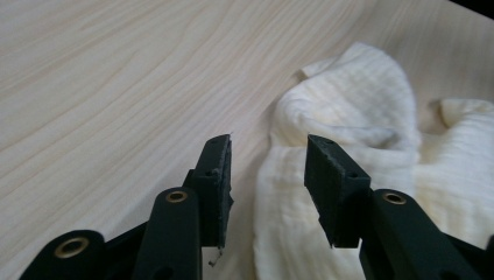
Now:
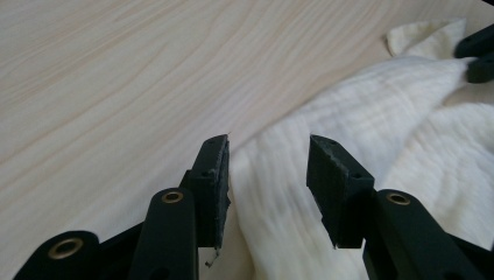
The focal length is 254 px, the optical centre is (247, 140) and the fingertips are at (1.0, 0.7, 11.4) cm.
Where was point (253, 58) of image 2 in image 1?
[229, 63]
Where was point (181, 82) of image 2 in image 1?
[153, 89]
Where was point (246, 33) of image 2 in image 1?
[221, 38]
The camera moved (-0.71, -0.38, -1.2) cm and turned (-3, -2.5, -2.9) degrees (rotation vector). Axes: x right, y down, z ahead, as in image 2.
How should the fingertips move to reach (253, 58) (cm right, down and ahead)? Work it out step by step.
Same point in image 1: (229, 63)
Lens distortion: small
With the camera's turn undone = (229, 63) rotated by (3, 2.5, 2.9) degrees = (244, 48)
Disparity in y = 48 - 58 = -10 px
Pixels from centre = 48 - 140 = -92 px
Depth = (focal length * move down - pixels from centre * move ahead) / disparity = (254 * (-0.38) - (-92) * (-1.2)) / (-10) = (-96.52 - 110.4) / (-10) = -206.92 / (-10) = 20.7 cm
Right of the camera = (x - centre x) * depth / focal length = (253 - 247) * 20.7 / 254 = 0.5 cm
Down from the camera = (y - centre y) * depth / focal length = (58 - 140) * 20.7 / 254 = -6.7 cm
From the fingertips = (right, down, depth) - fingertips = (0.5, -6.7, 20.7) - (1.0, 0.7, 11.4) = (-0.5, -7.4, 9.3) cm
Between the fingers? no
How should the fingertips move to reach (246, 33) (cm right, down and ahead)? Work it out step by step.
Same point in image 1: (221, 38)
Lens distortion: small
With the camera's turn undone = (221, 38) rotated by (3, 2.5, 2.9) degrees = (237, 22)
Disparity in y = 22 - 33 = -11 px
Pixels from centre = 22 - 140 = -118 px
Depth = (focal length * move down - pixels from centre * move ahead) / disparity = (254 * (-0.38) - (-118) * (-1.2)) / (-11) = (-96.52 - 141.6) / (-11) = -238.12 / (-11) = 21.6 cm
Right of the camera = (x - centre x) * depth / focal length = (246 - 247) * 21.6 / 254 = -0.1 cm
Down from the camera = (y - centre y) * depth / focal length = (33 - 140) * 21.6 / 254 = -9.1 cm
From the fingertips = (right, down, depth) - fingertips = (-0.1, -9.1, 21.6) - (1.0, 0.7, 11.4) = (-1.1, -9.8, 10.2) cm
Between the fingers? no
